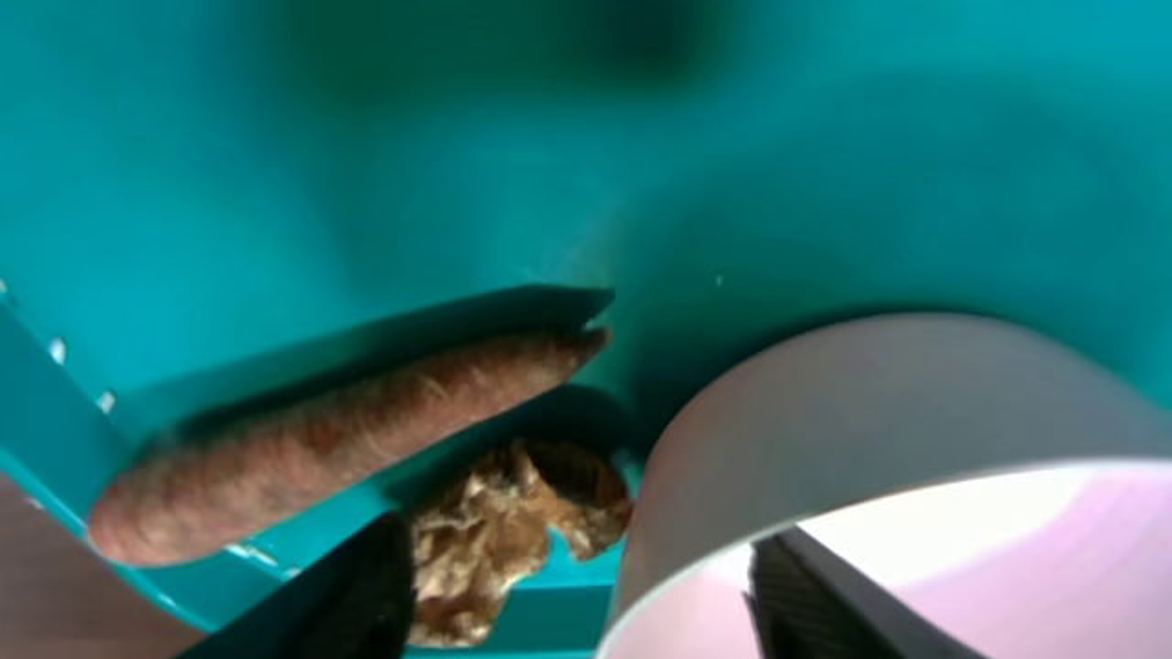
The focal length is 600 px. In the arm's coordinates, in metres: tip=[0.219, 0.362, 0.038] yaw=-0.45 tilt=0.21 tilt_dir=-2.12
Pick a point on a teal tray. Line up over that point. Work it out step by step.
Teal tray: pixel (332, 185)
Spot straight below the gripper: (585, 378)
Error right in the picture ~ -0.044 m
Error up in the picture ~ 0.043 m
Picture right, in the arm's axes = (cos(yaw), sin(yaw)) = (cos(-0.45), sin(-0.45)) = (0.900, -0.435)
Picture up, in the arm's axes = (-sin(yaw), cos(yaw)) = (0.435, 0.900)
Move = error right * picture right + error up * picture up = -0.044 * (0.900, -0.435) + 0.043 * (0.435, 0.900) = (-0.021, 0.058) m
Target = tip + move = (0.219, 0.362) + (-0.021, 0.058) = (0.198, 0.420) m
Distance to move = sqrt((-0.021)**2 + 0.058**2) = 0.062 m
Lined up to begin with (within 0.02 m)? 0.062 >= 0.02, so no
